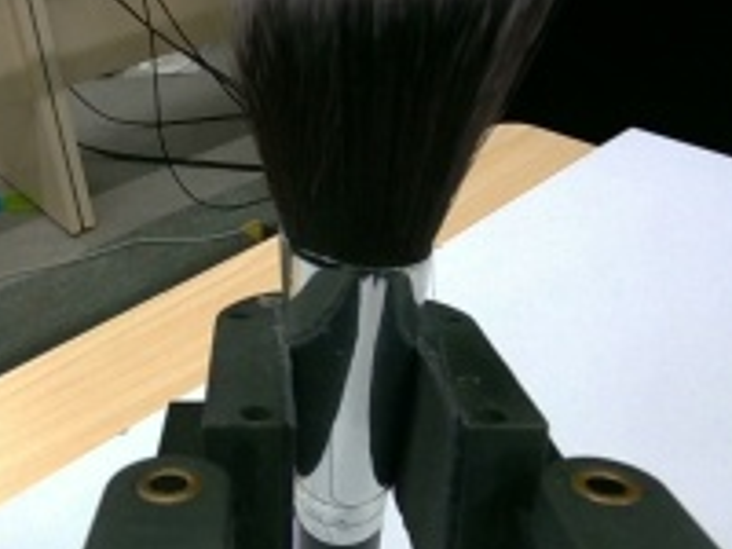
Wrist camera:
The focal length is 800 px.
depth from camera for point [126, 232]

69.3 inches.

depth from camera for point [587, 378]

14.1 inches.

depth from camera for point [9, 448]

13.6 inches.

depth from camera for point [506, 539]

3.2 inches.

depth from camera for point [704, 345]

14.6 inches.

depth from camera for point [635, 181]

19.4 inches.

